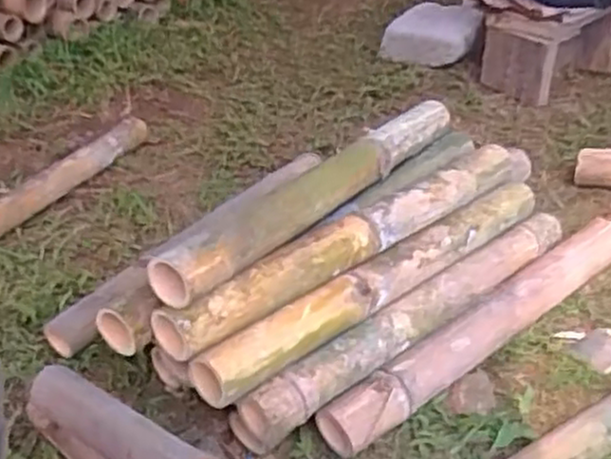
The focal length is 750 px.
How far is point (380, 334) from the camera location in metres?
0.921

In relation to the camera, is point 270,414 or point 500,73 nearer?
point 270,414

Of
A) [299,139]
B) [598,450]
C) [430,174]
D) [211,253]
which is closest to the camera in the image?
[211,253]

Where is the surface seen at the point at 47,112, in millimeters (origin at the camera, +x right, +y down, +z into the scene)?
(-581, -262, 1701)

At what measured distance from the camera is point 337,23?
2248 millimetres

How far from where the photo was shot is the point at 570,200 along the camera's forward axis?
4.576ft

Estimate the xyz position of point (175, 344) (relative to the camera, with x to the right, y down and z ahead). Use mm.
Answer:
(-136, 120, 776)

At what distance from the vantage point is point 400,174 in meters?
1.110

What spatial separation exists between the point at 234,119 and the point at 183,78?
0.278m

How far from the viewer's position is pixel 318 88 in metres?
1.806

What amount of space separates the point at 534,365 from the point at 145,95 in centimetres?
111.4

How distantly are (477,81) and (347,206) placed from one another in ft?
3.067

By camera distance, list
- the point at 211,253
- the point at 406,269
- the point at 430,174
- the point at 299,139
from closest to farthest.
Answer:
the point at 211,253 < the point at 406,269 < the point at 430,174 < the point at 299,139

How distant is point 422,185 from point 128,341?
466 mm

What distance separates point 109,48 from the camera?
199.8cm

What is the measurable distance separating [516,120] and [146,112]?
0.803 meters

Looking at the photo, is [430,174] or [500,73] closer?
[430,174]

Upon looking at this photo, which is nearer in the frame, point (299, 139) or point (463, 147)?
point (463, 147)

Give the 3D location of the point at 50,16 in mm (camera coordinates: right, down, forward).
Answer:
(-686, -569, 2050)

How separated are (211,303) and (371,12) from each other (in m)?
1.660

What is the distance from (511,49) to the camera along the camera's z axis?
1.746m

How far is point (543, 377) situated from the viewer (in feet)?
3.280

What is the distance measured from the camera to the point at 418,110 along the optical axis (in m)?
1.155
